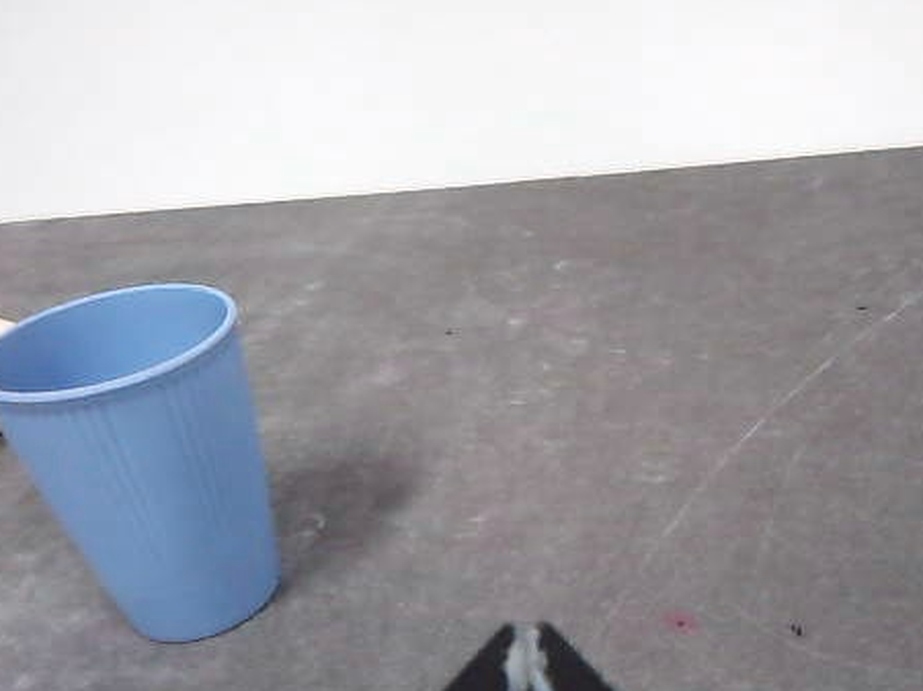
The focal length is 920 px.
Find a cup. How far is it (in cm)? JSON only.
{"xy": [132, 458], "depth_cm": 25.1}
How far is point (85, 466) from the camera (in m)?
0.249
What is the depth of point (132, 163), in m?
0.776
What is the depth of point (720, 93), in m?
0.685
